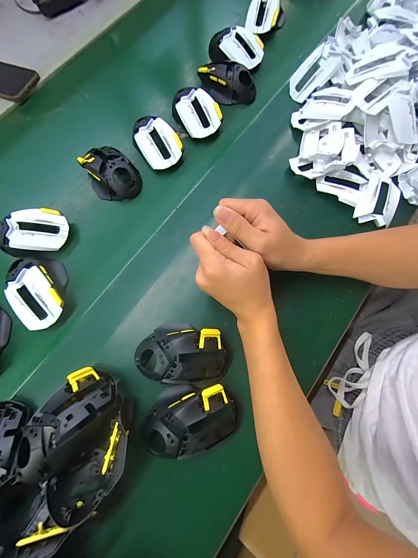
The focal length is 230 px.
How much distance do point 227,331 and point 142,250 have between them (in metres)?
0.169

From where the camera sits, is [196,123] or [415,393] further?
[196,123]

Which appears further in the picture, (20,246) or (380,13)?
(380,13)

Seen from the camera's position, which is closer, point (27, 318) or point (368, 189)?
point (27, 318)

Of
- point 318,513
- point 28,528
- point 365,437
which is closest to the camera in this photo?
point 318,513

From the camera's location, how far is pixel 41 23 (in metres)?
0.507

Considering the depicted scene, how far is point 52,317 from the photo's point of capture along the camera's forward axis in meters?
0.315

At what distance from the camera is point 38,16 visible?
50.7 cm

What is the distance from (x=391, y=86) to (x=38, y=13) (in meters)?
0.724

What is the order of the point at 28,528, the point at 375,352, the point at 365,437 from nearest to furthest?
1. the point at 28,528
2. the point at 365,437
3. the point at 375,352

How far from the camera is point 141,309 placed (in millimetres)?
327

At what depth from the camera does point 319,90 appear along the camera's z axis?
38.8 cm

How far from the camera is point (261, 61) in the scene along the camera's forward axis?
0.443 m

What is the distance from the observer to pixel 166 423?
264 millimetres

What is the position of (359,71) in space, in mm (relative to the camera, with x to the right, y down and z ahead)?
(236, -325, 367)

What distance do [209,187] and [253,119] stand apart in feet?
0.570

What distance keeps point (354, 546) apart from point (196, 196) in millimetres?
420

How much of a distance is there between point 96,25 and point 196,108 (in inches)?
14.29

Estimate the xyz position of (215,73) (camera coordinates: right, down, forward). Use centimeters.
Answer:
(1.2, -36.2, 41.3)

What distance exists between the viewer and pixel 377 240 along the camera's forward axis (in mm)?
284

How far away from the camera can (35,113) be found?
44.4 cm

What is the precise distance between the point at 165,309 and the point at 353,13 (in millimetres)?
690

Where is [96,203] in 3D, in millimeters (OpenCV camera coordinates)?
(-183, -123, 383)
